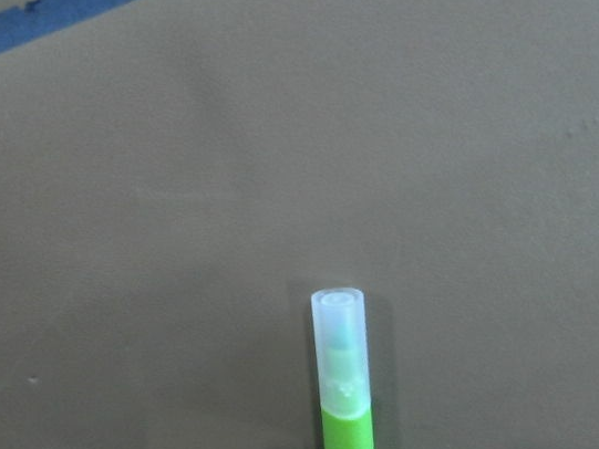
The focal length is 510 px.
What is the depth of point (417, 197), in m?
0.157
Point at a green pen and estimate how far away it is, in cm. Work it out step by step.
Location: (338, 307)
Edges: (318, 383), (368, 379)
Span in the image = sqrt((368 - 318)^2 + (383 - 379)^2) = 50 px
Physical span: about 1.5 cm
Depth = focal length * physical span / span in the image = 510 * 1.5 / 50 = 15.3 cm
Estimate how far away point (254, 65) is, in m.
0.148
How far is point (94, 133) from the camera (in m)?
0.150
